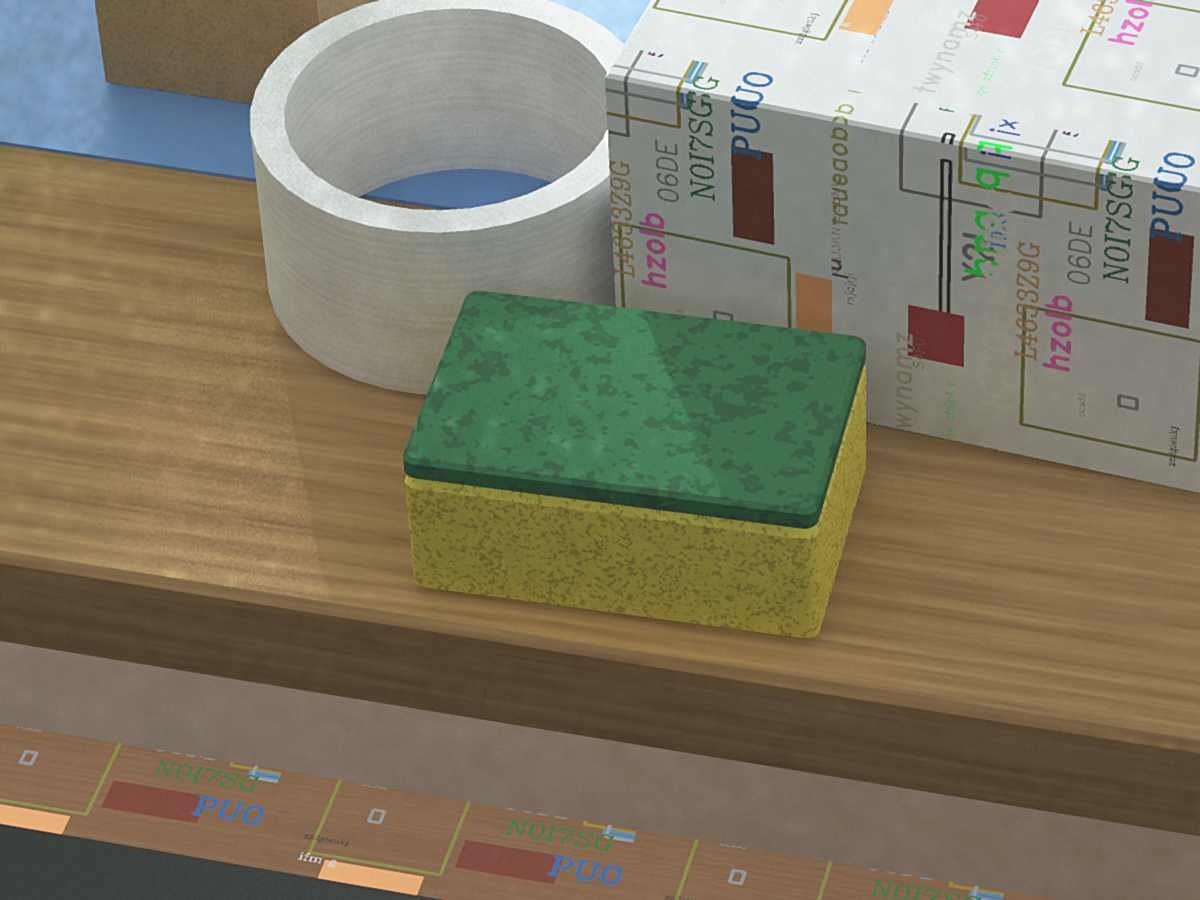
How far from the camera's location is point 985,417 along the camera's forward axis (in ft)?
3.365

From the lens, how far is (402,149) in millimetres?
1108

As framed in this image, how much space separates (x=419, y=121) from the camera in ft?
3.622

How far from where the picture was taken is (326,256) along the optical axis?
1.038m

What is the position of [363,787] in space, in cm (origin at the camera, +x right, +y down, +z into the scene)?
(-11.6, 16.6, 226.2)

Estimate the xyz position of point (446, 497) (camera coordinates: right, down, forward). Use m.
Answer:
(-0.033, 0.010, 0.985)

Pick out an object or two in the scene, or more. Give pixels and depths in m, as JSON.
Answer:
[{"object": "sponge", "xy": [638, 463], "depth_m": 0.976}]

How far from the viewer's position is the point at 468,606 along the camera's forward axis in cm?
100.2

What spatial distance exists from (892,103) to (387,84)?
0.509 feet

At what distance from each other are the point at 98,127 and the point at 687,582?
23.2 cm

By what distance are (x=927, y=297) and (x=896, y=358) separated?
0.021 meters

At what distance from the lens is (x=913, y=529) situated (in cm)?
101.5

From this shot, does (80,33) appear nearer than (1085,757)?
No

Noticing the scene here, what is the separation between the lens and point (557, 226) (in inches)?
40.54

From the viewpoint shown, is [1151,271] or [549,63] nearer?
[1151,271]

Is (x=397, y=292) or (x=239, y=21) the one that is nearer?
(x=397, y=292)

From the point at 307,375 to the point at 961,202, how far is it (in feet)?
0.548

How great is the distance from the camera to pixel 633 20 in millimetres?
1158
